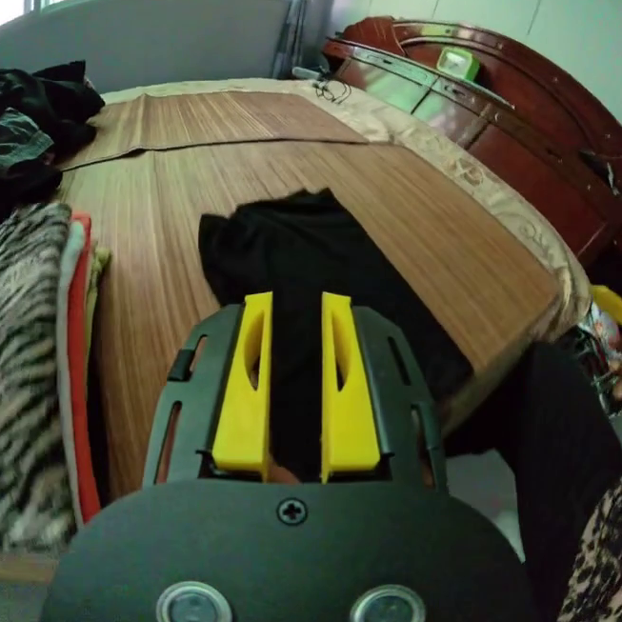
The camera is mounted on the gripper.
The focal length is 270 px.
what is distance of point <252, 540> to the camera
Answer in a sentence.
Point <252, 540> sits about 4.1 centimetres away.
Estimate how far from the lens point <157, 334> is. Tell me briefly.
Somewhere near 28.9 centimetres.
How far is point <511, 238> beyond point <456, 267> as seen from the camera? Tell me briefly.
By about 15.7 centimetres.
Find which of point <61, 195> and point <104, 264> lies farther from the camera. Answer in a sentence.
Point <61, 195> is the more distant one.
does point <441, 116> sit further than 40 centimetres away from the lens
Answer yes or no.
yes
